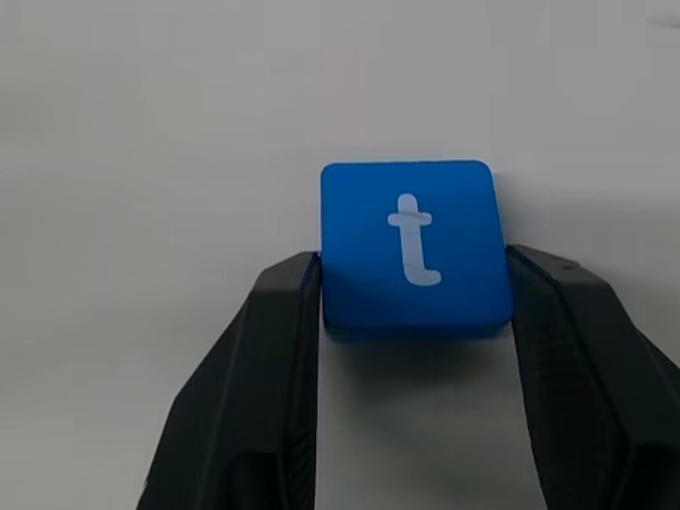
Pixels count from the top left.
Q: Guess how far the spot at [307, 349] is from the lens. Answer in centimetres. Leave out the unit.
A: 7.5
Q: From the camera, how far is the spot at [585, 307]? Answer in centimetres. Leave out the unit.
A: 7.3
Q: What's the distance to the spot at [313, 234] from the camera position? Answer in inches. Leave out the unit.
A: 4.8
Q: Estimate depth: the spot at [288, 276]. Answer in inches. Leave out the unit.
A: 3.4
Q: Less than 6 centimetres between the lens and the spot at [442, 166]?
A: No
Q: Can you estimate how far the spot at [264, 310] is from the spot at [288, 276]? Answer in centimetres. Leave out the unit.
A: 1.1
